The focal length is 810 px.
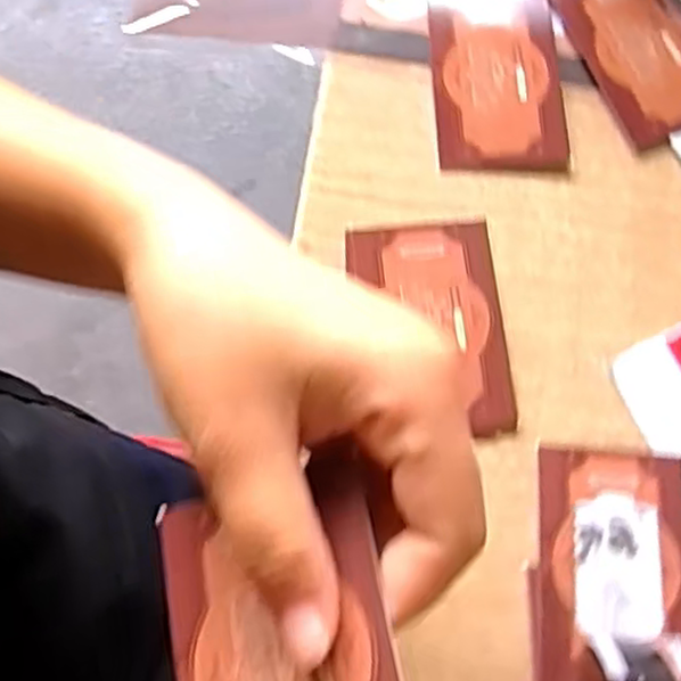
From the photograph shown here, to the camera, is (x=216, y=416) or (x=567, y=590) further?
(x=567, y=590)

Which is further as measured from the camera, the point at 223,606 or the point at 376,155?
the point at 376,155

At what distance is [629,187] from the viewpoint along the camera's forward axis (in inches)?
12.67

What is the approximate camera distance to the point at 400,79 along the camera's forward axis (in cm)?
33.2

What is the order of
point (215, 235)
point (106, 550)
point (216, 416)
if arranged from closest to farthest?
point (216, 416), point (215, 235), point (106, 550)

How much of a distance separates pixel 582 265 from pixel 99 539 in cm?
25.9

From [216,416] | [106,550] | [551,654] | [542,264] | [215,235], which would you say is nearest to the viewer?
[216,416]

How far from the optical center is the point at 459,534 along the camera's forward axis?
17.7 centimetres

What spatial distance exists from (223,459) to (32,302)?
95.6 centimetres

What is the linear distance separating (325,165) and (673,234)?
0.14 metres

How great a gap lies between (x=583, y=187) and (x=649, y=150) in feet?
0.11

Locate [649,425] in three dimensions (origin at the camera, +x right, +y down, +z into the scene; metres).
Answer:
(0.115, 0.031, 0.297)

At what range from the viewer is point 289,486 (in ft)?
0.59

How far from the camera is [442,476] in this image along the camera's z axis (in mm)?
176

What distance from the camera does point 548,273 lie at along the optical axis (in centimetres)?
31.4

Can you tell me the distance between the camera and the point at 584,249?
0.32 metres

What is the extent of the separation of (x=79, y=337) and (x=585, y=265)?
87.4cm

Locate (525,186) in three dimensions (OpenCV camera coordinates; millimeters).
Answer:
(76, -63, 323)

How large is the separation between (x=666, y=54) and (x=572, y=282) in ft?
0.37

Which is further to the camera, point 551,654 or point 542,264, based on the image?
point 542,264

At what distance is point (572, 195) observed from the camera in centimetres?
32.1

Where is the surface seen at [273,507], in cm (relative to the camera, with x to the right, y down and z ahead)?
(-1.4, 3.5, 17.8)

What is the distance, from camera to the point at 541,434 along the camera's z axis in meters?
0.30
